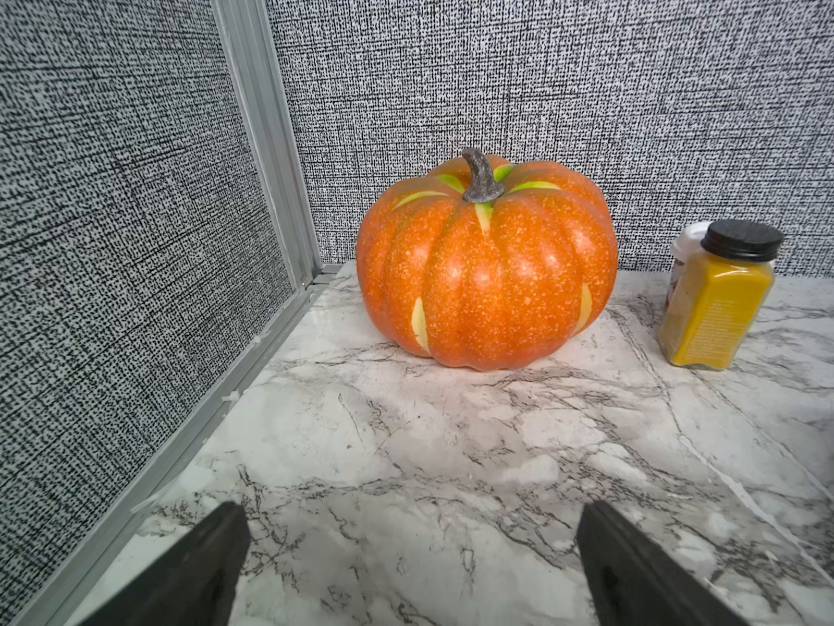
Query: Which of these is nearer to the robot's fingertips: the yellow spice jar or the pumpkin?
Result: pumpkin
